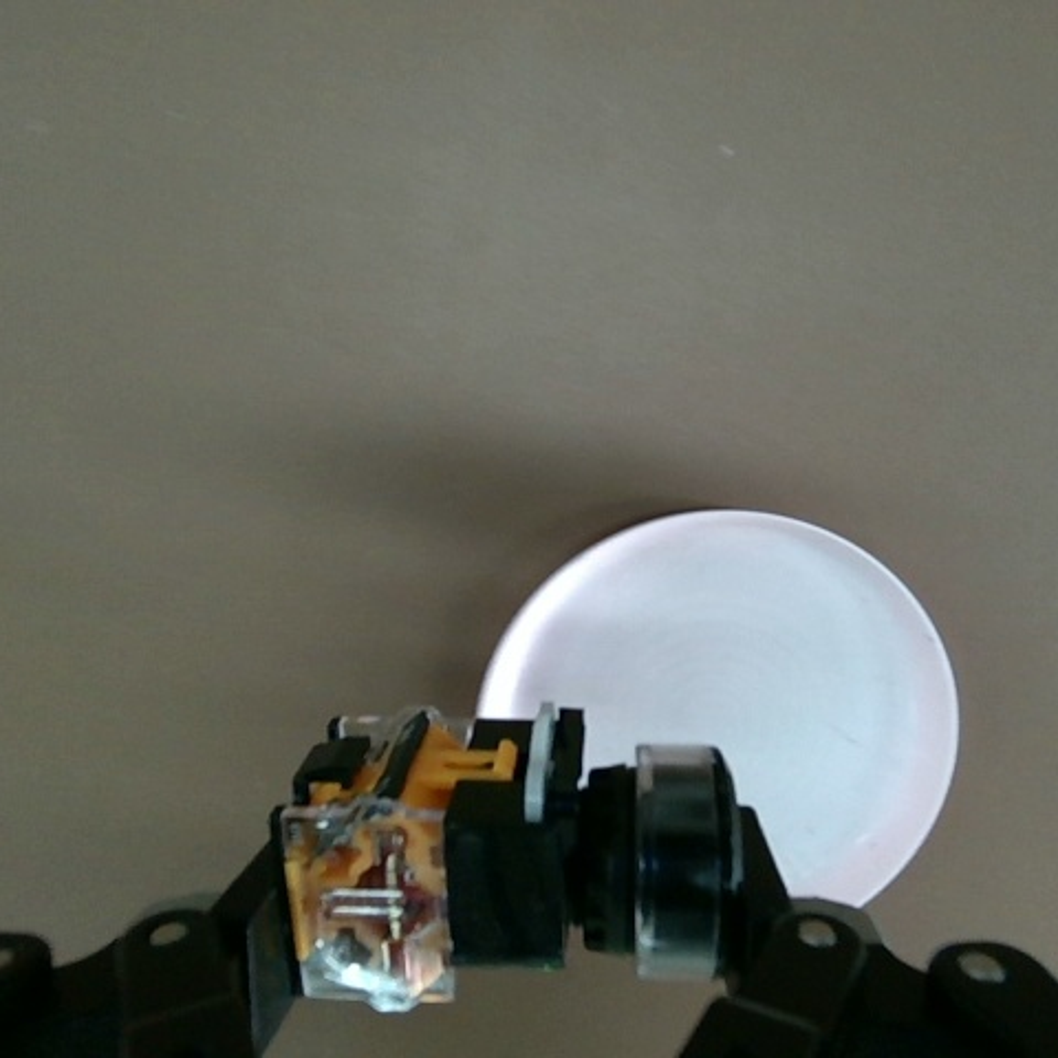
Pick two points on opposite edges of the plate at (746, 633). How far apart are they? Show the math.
Actual size: about 17.8 cm
Edges: (561, 569), (946, 789)
Apparent size = sqrt((946 - 561)^2 + (789 - 569)^2) = 443 px
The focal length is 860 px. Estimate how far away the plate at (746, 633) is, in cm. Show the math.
Distance = focal length * actual size / apparent size = 860 * 17.8 / 443 = 34.6 cm
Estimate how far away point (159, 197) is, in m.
0.300
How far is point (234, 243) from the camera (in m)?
0.304
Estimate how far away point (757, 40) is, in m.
0.294
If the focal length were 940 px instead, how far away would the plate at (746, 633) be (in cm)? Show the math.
Distance = focal length * actual size / apparent size = 940 * 17.8 / 443 = 37.8 cm
